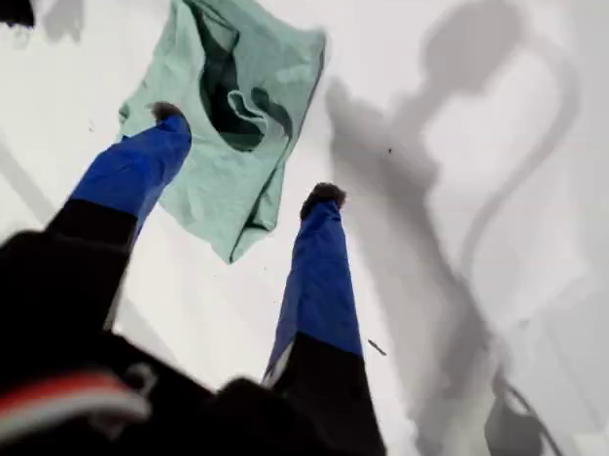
- range to the surface at 269,120: 34.3 cm
- the surface at 534,343 distance from viewpoint: 28.9 cm
- range to the surface at 268,132: 34.7 cm
